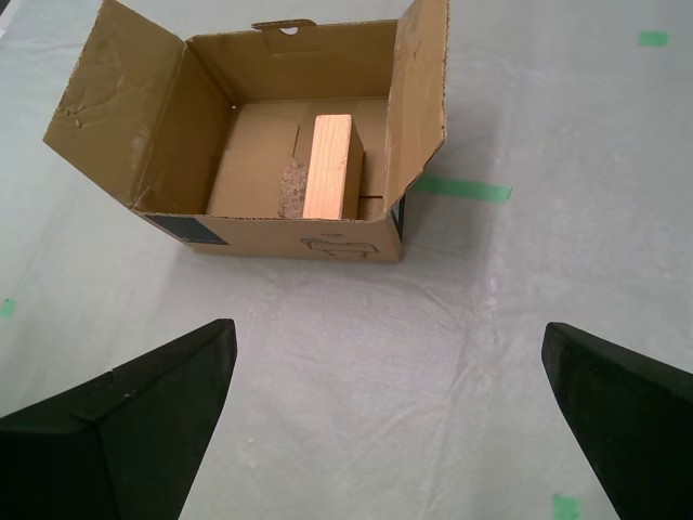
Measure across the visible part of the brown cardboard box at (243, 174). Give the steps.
Actual size ≈ 21.5 cm
Edges: (242, 254), (247, 32)
Size in pixels = √((247 − 242)² + (254 − 32)²) = 222 px
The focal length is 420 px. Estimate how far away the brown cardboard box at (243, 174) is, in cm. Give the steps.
Distance = focal length × actual size / size in pixels = 420 × 21.5 / 222 = 40.7 cm
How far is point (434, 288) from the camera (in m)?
0.383
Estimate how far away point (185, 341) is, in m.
0.089
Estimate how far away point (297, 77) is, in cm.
44.9
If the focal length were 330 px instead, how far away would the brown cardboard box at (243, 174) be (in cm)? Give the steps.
Distance = focal length × actual size / size in pixels = 330 × 21.5 / 222 = 32.0 cm
